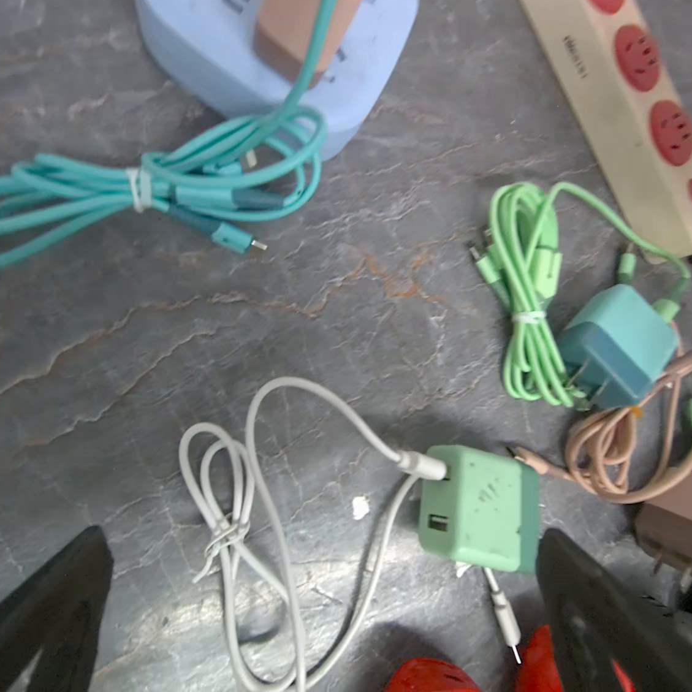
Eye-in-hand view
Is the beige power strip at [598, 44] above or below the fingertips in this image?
above
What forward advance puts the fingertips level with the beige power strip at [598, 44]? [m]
0.20 metres
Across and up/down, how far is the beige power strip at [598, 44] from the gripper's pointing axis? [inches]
6 inches right, 4 inches up
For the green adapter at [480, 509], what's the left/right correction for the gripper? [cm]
6 centimetres right
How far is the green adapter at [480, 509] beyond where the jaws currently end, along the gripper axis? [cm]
5 centimetres
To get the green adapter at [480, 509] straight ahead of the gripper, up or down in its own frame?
down
